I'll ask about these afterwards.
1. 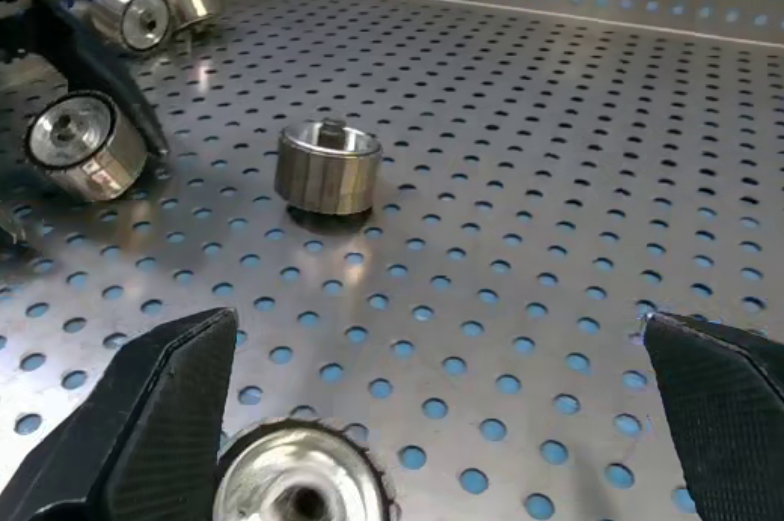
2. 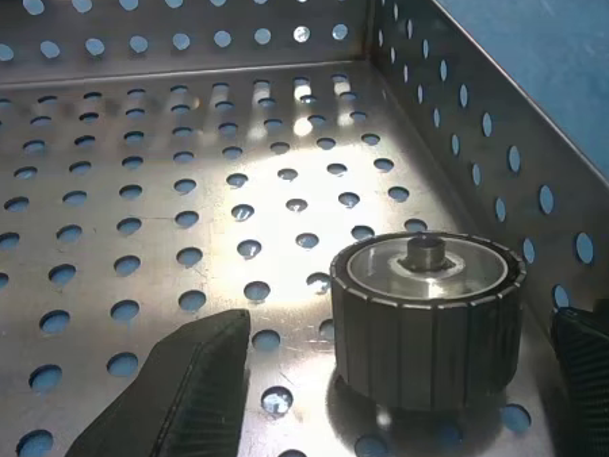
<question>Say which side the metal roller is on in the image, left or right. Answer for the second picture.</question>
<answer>right</answer>
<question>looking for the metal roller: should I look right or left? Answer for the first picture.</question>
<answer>left</answer>
